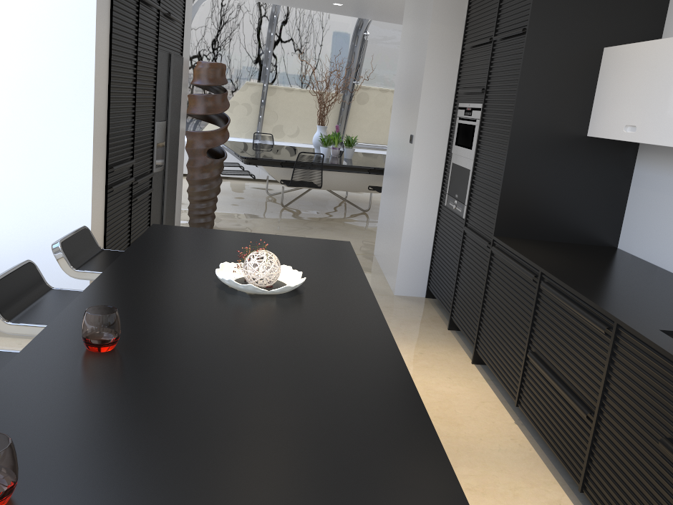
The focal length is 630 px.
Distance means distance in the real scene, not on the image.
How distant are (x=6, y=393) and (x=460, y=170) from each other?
3866 millimetres

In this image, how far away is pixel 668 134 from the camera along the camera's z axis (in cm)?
302

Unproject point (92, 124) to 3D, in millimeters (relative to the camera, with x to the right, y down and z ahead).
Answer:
(-1347, -708, 3510)

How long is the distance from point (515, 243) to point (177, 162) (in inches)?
137

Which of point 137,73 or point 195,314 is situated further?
point 137,73

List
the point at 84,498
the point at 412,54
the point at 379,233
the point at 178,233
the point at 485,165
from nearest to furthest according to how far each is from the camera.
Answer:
1. the point at 84,498
2. the point at 178,233
3. the point at 485,165
4. the point at 412,54
5. the point at 379,233

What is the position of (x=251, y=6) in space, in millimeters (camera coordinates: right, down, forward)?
(-1422, -4117, 10618)

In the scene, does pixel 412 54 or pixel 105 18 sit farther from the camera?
pixel 412 54

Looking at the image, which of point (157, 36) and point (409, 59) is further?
point (409, 59)

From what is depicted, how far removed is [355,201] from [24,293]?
843 centimetres

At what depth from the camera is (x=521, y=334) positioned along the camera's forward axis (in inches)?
133

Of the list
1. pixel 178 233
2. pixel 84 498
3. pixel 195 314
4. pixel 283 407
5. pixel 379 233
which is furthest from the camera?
pixel 379 233

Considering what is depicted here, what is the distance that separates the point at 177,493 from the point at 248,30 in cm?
1072

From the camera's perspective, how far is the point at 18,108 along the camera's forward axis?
347cm

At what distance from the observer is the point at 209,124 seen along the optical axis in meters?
11.5

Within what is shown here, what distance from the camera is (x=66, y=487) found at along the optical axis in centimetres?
110

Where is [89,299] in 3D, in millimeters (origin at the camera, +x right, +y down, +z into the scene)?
(-786, 148, 2030)

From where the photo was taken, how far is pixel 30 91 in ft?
11.3

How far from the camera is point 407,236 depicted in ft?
17.6

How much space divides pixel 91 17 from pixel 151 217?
6.66ft

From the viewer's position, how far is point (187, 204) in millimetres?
8589

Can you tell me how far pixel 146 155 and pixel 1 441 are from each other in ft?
13.0

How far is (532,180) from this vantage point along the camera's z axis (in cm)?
387
